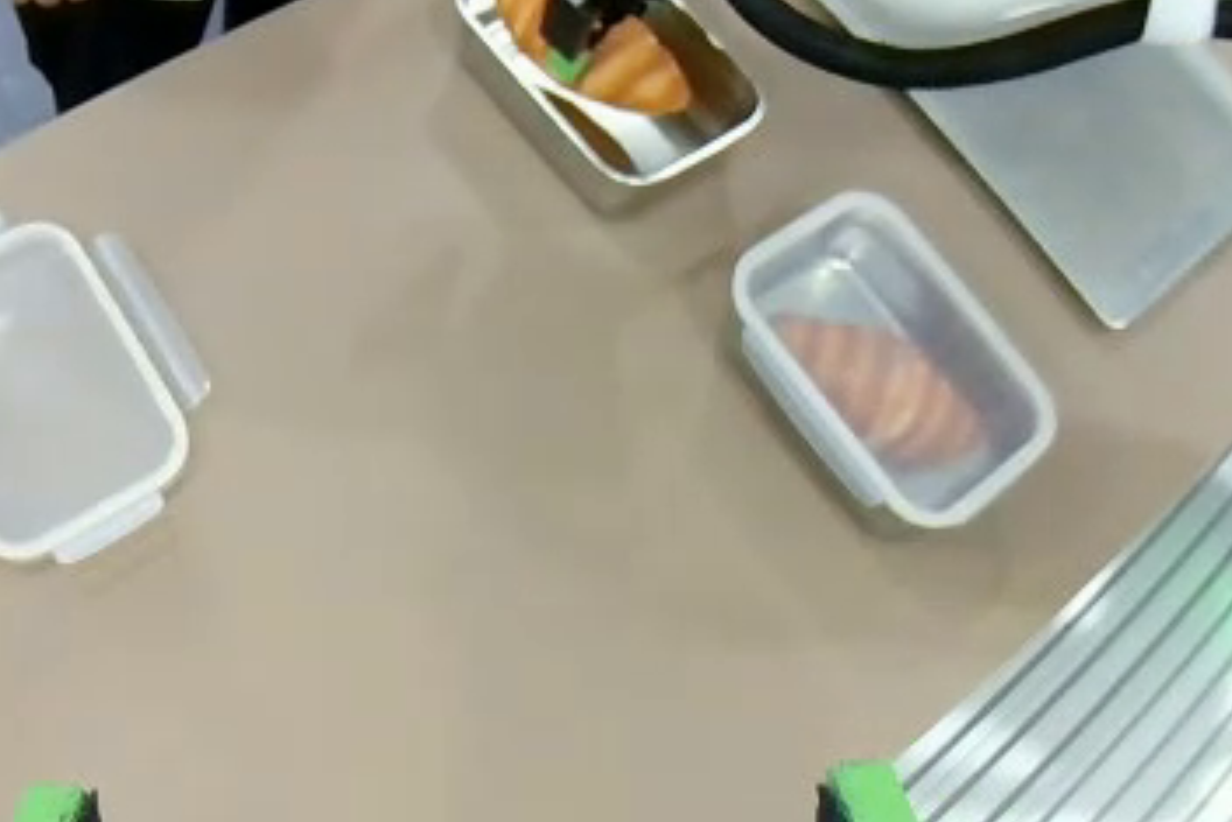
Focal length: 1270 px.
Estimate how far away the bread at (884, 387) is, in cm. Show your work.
Actual span ≈ 11.3 cm
Edge pixels: (824, 322), (952, 460)
Span in the image = √((952 − 824)² + (460 − 322)²) = 188 px
Distance = focal length × actual span / span in the image = 1270 × 11.3 / 188 = 76.3 cm
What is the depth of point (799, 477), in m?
0.72
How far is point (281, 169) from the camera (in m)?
0.75
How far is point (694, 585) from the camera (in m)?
0.69
